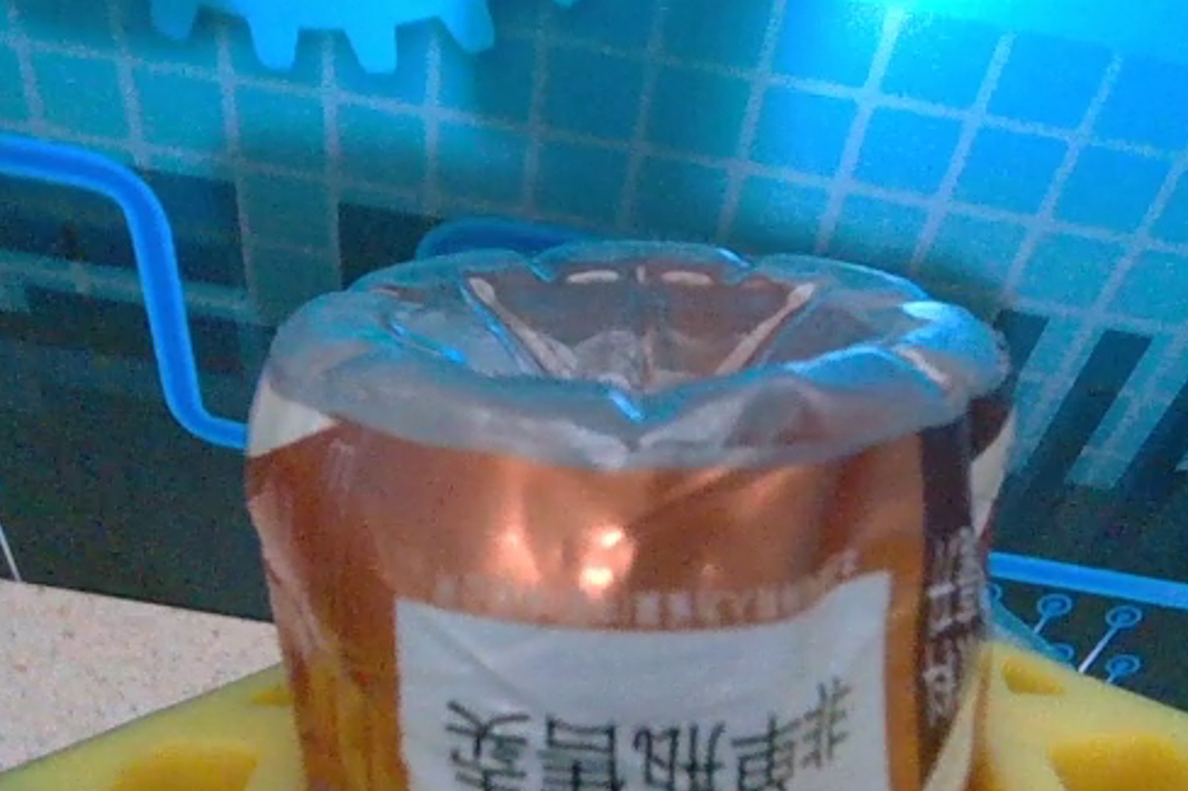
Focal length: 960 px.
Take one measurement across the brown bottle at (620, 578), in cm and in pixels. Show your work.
Actual size ≈ 4.9 cm
Edge pixels: (269, 578), (982, 578)
Size in the image = 982 − 269 = 713 px
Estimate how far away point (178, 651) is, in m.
0.523
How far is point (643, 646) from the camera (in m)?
0.052
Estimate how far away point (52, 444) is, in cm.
46.7
